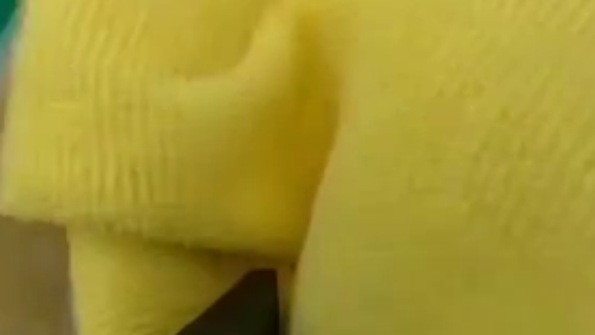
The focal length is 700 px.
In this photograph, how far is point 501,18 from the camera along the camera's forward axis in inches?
3.11

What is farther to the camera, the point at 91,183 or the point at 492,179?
the point at 91,183

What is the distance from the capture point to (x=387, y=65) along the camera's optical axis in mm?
83

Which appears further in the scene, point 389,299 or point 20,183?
point 20,183

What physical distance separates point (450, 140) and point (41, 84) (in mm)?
61

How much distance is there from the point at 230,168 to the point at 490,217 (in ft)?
0.12

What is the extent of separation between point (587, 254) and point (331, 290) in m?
0.03

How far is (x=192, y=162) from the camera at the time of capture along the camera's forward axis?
0.10 meters

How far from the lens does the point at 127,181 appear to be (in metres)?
0.10

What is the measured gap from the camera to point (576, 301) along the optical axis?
0.07 m

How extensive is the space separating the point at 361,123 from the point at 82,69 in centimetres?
4.3

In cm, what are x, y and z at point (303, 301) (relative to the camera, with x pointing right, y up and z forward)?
(0.1, -1.6, 8.1)

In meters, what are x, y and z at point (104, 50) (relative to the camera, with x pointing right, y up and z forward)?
(-0.028, 0.017, 0.100)

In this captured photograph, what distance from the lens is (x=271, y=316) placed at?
0.09 meters

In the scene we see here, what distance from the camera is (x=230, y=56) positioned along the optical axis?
0.10 m

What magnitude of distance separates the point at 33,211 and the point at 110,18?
0.03 m

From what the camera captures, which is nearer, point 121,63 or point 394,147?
point 394,147

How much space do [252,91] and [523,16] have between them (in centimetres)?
3.6

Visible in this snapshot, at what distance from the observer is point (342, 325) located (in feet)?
0.25

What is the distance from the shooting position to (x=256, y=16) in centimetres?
10.6

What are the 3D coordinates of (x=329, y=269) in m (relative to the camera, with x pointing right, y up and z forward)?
(0.004, -0.012, 0.080)
